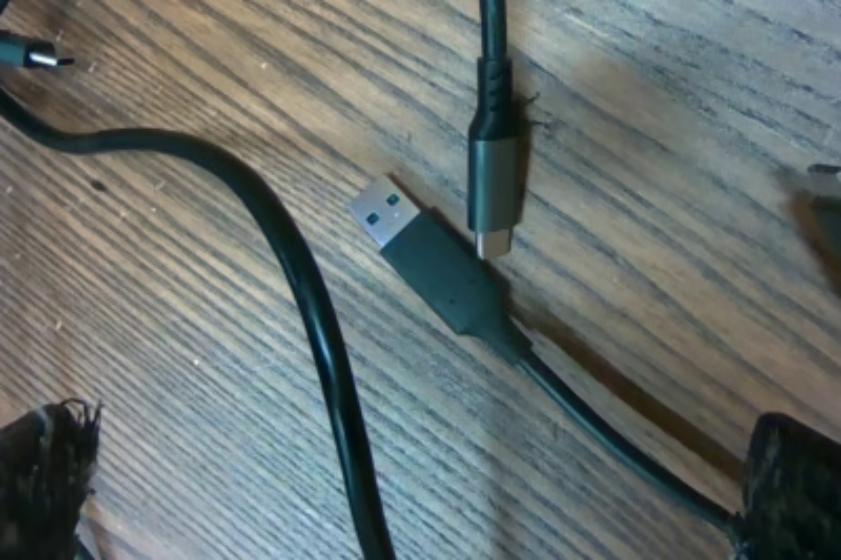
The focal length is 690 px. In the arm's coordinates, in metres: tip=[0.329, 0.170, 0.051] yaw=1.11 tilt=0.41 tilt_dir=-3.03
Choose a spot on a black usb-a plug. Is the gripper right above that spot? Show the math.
Black usb-a plug: pixel (425, 251)
Where the gripper would land: (484, 338)
Error right in the picture ≈ -0.013 m
Error up in the picture ≈ 0.018 m
Picture right, in the arm's axes = (cos(yaw), sin(yaw)) = (cos(1.11), sin(1.11)) = (0.445, 0.896)
Picture up, in the arm's axes = (-sin(yaw), cos(yaw)) = (-0.896, 0.445)
Move = error right · picture right + error up · picture up = -0.013 · (0.445, 0.896) + 0.018 · (-0.896, 0.445) = (-0.022, -0.004) m
Goal = tip + move = (0.329, 0.170) + (-0.022, -0.004) = (0.307, 0.166) m
Length of the move = √((-0.022)² + (-0.004)²) = 0.022 m
Lined up (within 0.02 m)? 0.022 ≥ 0.02, so no
